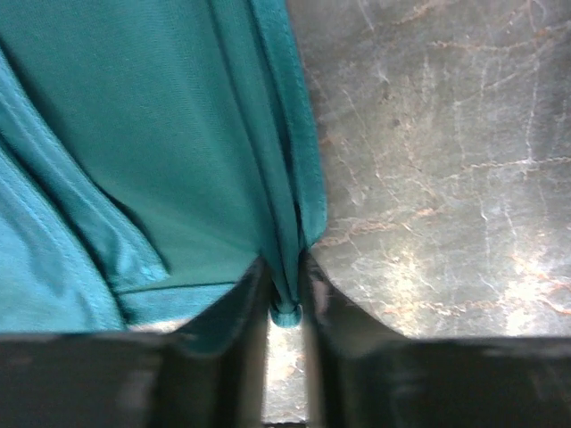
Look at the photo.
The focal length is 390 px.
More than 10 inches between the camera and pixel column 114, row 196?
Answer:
No.
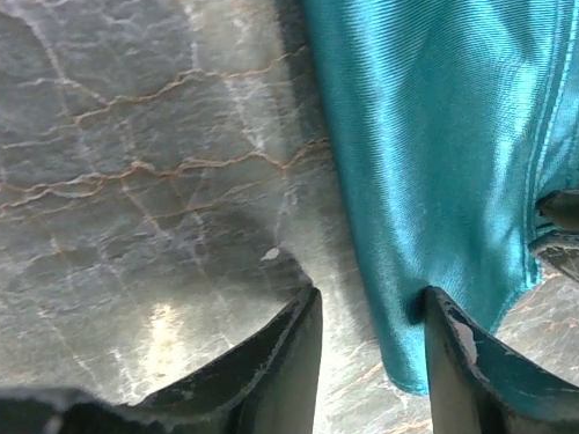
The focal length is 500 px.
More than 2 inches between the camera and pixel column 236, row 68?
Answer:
Yes.
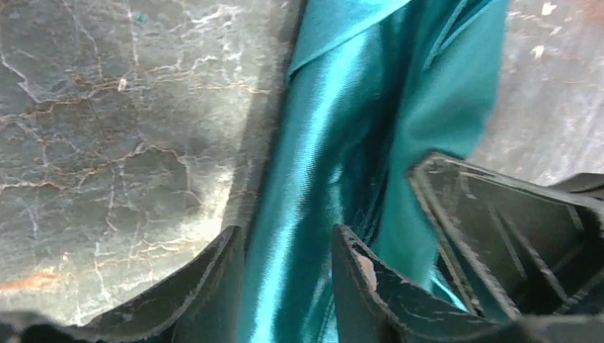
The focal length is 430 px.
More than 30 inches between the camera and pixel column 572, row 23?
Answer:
No.
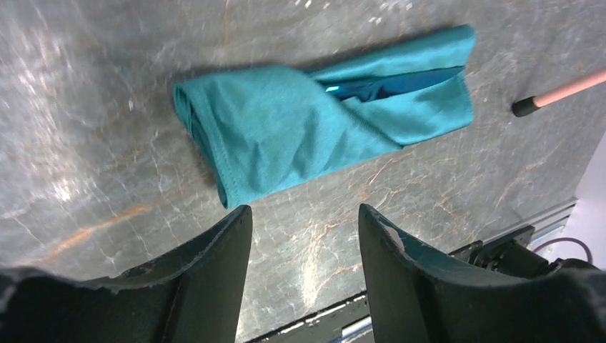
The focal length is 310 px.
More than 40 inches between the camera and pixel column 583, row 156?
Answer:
No.
